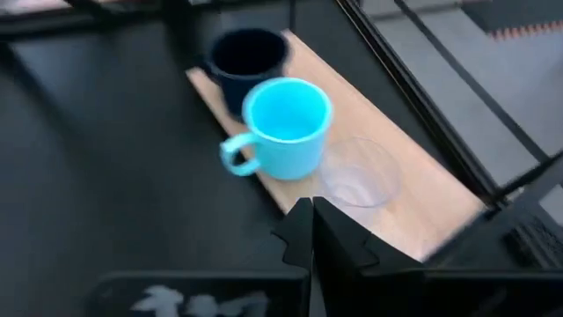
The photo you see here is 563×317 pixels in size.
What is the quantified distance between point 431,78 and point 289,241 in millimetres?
1874

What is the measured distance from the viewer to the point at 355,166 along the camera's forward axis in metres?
0.367

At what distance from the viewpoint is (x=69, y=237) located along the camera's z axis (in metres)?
0.351

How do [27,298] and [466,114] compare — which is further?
[466,114]

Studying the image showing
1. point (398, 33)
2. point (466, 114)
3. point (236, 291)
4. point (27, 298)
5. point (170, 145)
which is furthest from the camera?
point (398, 33)

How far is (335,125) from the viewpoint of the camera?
1.291 ft

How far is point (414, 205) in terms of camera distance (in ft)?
1.117

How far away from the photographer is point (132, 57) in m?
0.521

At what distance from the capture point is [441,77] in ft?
5.469

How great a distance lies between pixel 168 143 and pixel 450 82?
1729 mm

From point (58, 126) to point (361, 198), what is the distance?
0.462 meters

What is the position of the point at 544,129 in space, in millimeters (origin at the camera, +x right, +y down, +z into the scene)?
(1352, -160, 1467)

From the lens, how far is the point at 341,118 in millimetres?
399

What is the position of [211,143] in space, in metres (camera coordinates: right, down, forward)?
(-0.106, -0.025, 0.425)

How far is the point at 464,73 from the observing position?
1692mm

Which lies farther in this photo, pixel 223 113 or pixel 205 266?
pixel 223 113

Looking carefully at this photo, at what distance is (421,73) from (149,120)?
1665 mm
